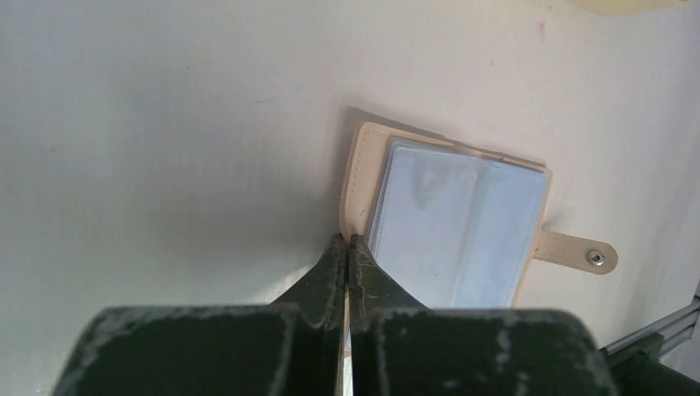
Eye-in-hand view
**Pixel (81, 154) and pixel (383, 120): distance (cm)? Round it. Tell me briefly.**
approx 10 centimetres

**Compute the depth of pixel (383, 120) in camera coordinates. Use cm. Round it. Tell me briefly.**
Looks like 15 centimetres.

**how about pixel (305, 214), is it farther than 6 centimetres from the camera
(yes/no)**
yes

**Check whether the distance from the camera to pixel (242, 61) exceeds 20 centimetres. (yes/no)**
no

